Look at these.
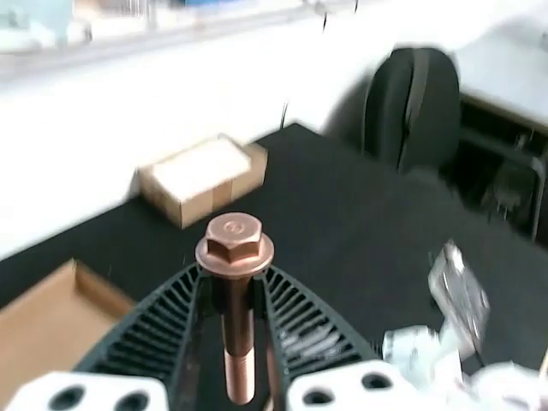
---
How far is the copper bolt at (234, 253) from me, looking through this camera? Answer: 11.3 centimetres
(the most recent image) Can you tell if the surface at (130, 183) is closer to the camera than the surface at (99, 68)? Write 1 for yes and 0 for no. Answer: 0
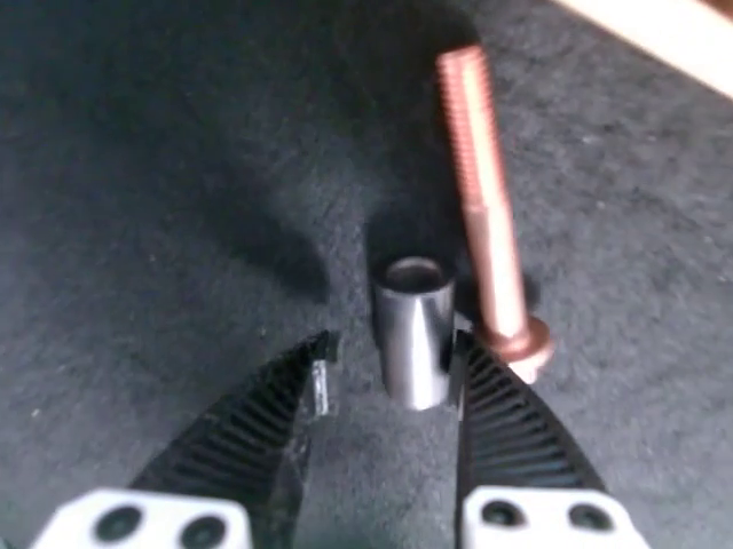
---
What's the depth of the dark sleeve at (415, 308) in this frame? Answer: 11.9 centimetres
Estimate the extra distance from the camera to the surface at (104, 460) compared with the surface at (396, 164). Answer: 5.9 centimetres
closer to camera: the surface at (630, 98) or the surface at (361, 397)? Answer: The surface at (630, 98)
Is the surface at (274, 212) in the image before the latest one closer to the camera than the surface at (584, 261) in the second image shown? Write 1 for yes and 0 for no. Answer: 0
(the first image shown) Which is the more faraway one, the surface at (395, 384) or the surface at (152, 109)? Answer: The surface at (152, 109)
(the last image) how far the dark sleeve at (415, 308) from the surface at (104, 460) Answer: 13.1 centimetres
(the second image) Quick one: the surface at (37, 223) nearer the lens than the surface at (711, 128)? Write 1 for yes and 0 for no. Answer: 0
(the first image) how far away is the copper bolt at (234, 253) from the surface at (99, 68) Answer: 52.8 centimetres
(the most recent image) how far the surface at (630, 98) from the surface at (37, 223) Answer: 14.5 centimetres
